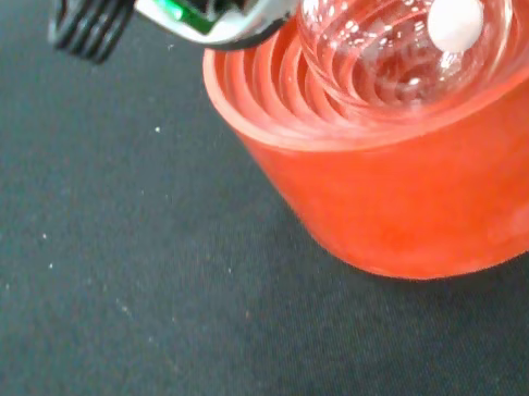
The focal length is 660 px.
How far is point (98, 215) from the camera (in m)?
0.220
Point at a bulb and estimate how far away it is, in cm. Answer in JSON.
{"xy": [405, 22], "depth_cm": 14.0}
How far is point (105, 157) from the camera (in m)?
0.238
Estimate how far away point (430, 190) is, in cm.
13.3
